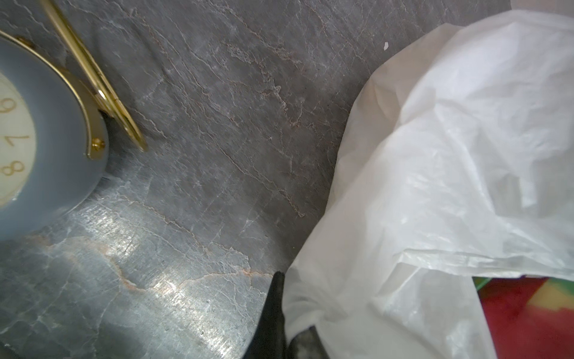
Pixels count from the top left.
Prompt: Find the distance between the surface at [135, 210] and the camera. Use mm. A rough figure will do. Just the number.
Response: 138

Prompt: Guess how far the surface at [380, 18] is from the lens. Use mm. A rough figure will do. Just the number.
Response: 224

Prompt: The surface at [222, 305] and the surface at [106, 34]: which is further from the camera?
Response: surface at [222, 305]

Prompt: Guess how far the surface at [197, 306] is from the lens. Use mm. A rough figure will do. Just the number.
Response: 156

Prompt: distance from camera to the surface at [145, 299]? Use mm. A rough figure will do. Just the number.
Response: 142

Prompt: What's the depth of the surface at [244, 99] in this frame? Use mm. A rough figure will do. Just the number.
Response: 166

